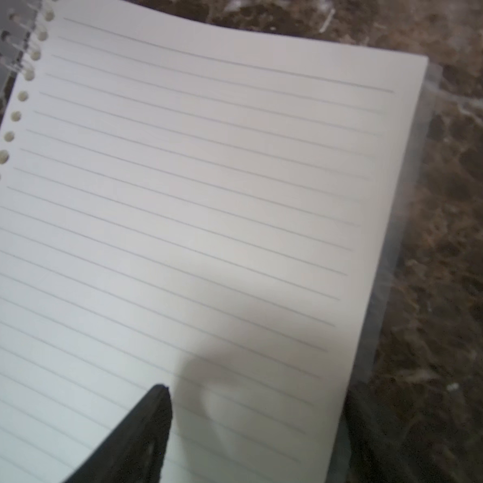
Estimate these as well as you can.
(1) Right or left: which way to slide the gripper toward the page?
Solution: Left.
(2) Report the page's offset above or below the gripper's aim line in the gripper frame. Use cm.
Solution: Up by 3.7 cm.
(3) How far forward is the page, measured from the fingertips along where the gripper points in cm?
Solution: 3.5 cm.
